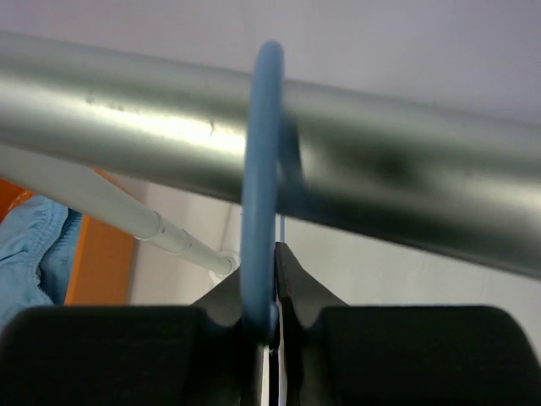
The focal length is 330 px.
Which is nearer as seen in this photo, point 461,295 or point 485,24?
point 485,24

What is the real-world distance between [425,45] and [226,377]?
20.51 inches

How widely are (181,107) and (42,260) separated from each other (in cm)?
49.0

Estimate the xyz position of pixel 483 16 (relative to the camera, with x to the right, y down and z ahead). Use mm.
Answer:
(254, -229, 395)

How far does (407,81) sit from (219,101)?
528 mm

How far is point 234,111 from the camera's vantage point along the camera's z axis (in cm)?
7.9

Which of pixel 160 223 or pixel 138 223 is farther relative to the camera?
pixel 160 223

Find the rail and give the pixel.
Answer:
(127, 118)

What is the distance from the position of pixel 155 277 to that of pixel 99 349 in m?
0.539

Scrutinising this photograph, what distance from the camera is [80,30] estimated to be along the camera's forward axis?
1.806 feet

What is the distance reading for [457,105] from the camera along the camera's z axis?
0.556 metres

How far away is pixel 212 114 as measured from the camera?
79 mm

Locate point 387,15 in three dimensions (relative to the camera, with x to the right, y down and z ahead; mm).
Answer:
(145, -243, 417)

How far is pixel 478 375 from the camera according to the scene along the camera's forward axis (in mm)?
29

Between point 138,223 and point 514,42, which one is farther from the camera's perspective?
point 514,42

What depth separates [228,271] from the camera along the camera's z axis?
1.572ft

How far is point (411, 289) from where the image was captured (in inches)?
19.30

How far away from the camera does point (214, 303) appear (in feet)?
0.265
